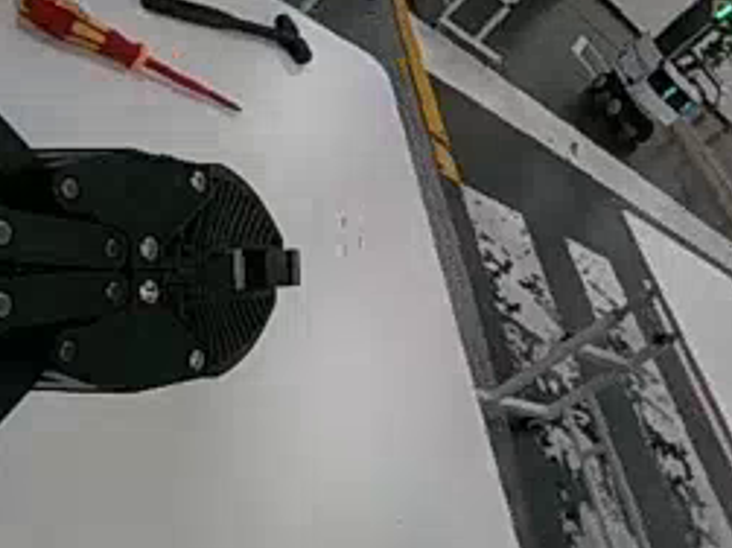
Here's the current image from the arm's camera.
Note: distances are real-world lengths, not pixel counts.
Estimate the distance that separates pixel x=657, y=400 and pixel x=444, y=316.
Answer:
232.7 cm.
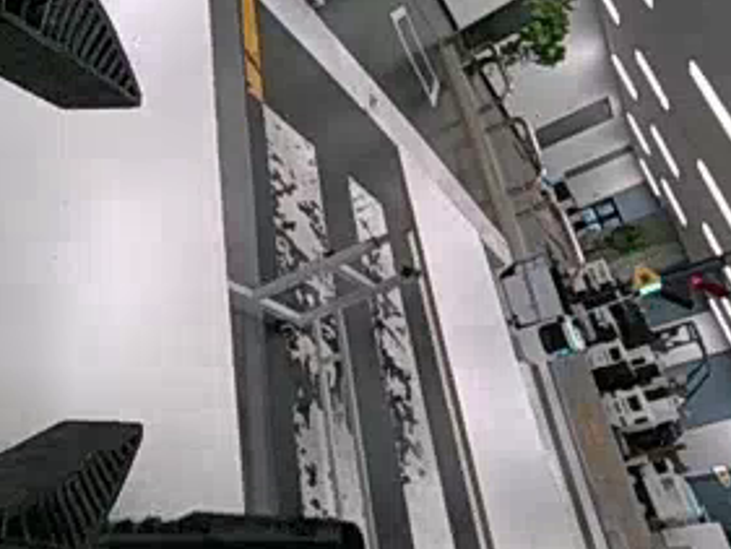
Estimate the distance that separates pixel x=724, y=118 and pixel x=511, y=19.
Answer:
455.4 cm.
